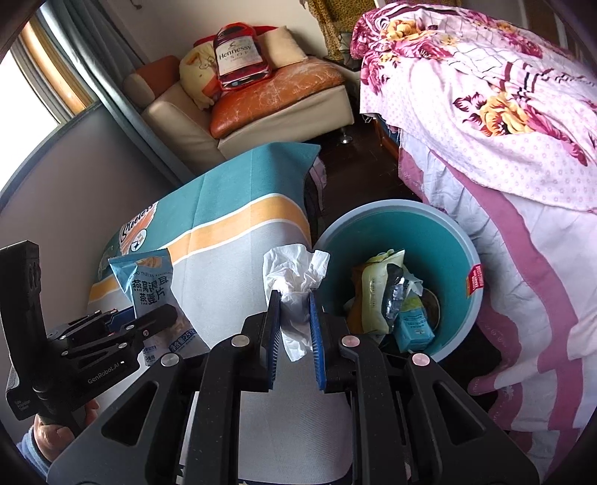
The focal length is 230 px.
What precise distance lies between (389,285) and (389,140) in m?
0.56

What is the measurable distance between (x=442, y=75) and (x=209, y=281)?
48.4 centimetres

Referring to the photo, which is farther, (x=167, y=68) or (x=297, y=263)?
(x=167, y=68)

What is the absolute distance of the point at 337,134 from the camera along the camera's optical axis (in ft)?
3.60

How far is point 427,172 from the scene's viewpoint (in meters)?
0.40

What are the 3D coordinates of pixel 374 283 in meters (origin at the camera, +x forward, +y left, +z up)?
(0.322, -0.118, -0.064)

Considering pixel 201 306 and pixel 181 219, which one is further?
pixel 181 219

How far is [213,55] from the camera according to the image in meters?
0.91

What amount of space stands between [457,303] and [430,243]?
103 millimetres

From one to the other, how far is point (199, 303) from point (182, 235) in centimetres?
14.8

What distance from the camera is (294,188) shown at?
1.270ft

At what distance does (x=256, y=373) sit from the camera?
0.220 feet

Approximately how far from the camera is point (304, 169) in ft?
1.47

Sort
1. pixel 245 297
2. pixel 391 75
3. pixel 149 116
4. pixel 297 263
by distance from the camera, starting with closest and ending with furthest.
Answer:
pixel 297 263
pixel 245 297
pixel 391 75
pixel 149 116

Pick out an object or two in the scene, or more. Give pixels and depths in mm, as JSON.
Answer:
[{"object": "teal trash bin", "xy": [447, 238], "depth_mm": 270}, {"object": "sofa", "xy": [268, 100], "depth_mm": 838}, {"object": "crumpled white tissue", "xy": [294, 279], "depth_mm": 130}]

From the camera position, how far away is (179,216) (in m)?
0.40

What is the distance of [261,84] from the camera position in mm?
920

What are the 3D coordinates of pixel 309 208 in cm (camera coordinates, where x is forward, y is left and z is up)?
(56.8, -3.6, 7.9)
